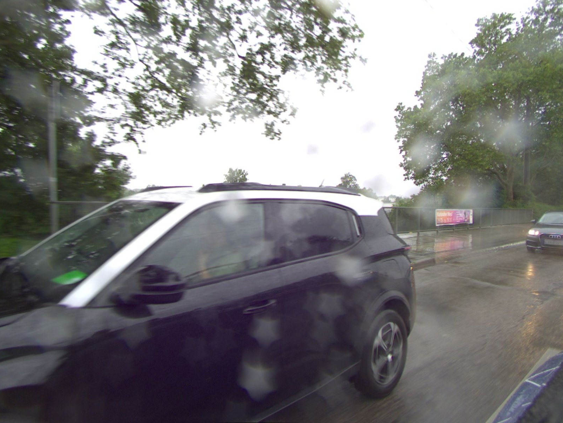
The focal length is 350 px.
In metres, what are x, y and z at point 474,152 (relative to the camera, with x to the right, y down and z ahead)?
(14.23, -4.19, 27.04)

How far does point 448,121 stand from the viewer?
31770 mm

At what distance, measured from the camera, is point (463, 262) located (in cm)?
930

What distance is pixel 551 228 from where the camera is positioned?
11842 mm

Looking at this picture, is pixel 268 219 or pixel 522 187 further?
pixel 522 187

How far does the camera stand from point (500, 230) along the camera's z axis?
24.8m

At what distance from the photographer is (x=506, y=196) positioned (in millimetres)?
32362

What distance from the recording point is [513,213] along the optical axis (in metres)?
26.6

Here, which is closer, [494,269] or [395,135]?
[494,269]

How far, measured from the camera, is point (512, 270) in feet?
27.1

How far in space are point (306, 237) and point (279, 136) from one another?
318 inches

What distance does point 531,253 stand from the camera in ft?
38.2

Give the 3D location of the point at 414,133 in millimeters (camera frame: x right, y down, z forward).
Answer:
(12058, -6844, 32834)

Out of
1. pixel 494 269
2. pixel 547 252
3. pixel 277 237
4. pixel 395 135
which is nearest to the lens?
pixel 277 237

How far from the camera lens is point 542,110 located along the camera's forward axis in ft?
87.6

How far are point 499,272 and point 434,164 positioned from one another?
2806 cm

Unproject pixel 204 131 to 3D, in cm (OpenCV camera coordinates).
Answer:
(-270, -269, 1195)

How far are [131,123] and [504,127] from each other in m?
28.7

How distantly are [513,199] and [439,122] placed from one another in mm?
10704

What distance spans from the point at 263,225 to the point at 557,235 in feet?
42.0

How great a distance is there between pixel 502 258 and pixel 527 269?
1.91 m

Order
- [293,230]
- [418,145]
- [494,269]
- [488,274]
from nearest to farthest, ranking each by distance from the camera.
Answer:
[293,230] < [488,274] < [494,269] < [418,145]

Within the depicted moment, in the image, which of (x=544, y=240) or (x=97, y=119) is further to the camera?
(x=544, y=240)
